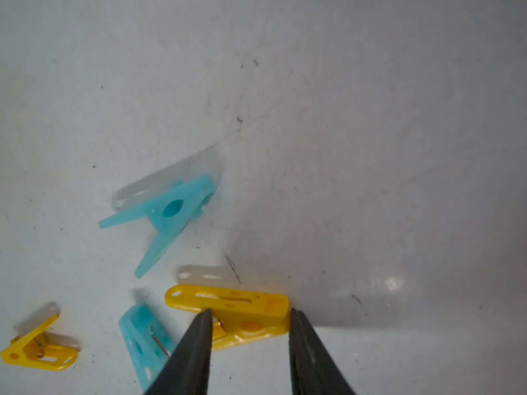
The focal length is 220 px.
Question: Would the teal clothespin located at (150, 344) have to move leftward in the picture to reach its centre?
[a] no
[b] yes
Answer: [a]

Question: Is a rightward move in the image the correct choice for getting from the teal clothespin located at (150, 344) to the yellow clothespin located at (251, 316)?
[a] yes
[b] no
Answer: [a]

